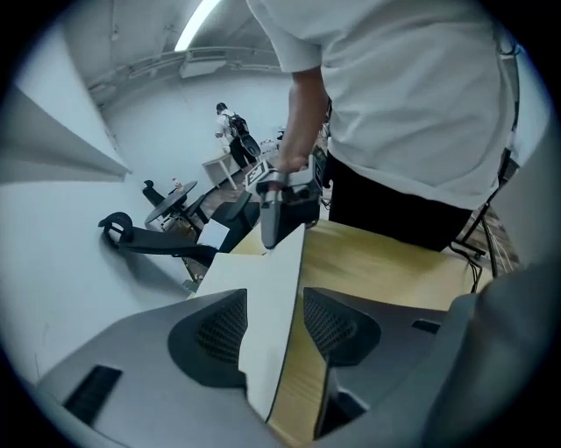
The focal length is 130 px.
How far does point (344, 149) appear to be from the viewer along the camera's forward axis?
24.2 cm

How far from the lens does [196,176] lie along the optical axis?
2701 mm

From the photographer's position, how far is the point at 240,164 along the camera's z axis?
94.75 inches

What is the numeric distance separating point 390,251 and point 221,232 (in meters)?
0.98

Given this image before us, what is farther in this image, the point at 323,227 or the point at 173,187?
the point at 173,187

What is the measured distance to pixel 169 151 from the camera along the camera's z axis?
6.892 feet

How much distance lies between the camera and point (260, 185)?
249 mm

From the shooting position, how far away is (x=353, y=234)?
0.893 ft

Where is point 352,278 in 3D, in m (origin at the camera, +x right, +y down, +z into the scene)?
(0.131, 0.097, 0.206)

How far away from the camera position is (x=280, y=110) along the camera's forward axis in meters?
3.50

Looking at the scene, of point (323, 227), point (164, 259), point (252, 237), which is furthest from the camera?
point (164, 259)

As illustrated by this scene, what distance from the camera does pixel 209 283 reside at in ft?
0.89

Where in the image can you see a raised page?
(267, 315)

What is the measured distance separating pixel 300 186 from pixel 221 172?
3.45m

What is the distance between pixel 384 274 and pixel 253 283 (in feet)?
0.79

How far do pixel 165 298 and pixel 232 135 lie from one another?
2.60m

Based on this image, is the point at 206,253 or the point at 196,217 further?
the point at 196,217

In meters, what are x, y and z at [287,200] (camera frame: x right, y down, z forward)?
(0.017, -0.046, 0.258)

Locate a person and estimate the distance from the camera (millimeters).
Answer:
(230, 122), 1929 millimeters
